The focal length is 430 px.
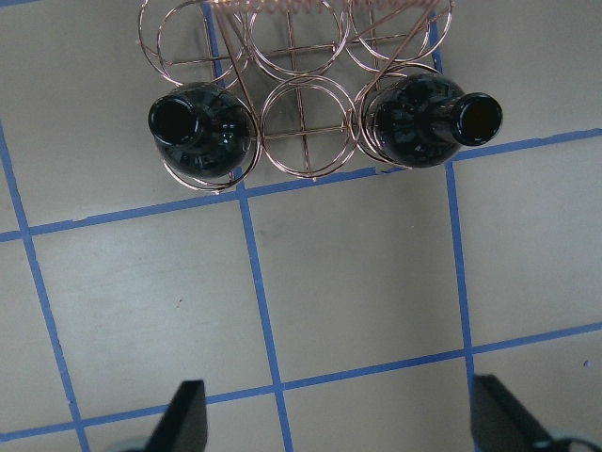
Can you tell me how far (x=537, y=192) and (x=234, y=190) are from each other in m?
0.351

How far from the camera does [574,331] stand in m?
0.539

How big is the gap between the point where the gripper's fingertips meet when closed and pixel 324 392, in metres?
0.401

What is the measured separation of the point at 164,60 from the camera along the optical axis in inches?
18.04

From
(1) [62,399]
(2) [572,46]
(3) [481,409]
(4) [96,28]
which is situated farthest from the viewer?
(1) [62,399]

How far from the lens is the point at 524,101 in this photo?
1.602ft

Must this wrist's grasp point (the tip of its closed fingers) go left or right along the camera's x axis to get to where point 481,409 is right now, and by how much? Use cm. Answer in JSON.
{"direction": "right", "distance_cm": 4.4}

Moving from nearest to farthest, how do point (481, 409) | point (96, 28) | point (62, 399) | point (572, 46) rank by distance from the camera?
point (481, 409) < point (96, 28) < point (572, 46) < point (62, 399)

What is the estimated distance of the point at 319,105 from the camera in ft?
1.556

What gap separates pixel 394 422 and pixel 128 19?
55.7cm

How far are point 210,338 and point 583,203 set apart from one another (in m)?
0.469

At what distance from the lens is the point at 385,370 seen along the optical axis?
1.747 feet

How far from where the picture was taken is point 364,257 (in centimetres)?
50.8

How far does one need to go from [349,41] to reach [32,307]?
46.1 cm

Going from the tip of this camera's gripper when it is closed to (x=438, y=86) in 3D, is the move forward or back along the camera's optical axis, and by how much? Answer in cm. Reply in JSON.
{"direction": "forward", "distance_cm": 15.3}

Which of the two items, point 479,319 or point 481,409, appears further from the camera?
point 479,319

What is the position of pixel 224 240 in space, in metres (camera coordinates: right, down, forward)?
(-0.094, 0.020, 0.495)

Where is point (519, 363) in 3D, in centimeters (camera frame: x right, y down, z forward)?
(26.6, 17.5, 54.1)

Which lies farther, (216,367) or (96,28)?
(216,367)

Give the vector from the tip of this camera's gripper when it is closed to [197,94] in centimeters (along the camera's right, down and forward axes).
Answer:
(-8.6, -14.9, 14.1)

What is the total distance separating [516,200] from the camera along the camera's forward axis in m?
0.507

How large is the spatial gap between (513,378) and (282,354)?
291 mm

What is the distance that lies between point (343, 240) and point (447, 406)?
25.2cm

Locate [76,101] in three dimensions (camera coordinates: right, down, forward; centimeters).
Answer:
(-24.5, -13.0, 46.2)

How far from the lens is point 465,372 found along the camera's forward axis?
0.539 m

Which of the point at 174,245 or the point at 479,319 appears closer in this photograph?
the point at 174,245

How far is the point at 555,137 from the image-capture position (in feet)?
1.631
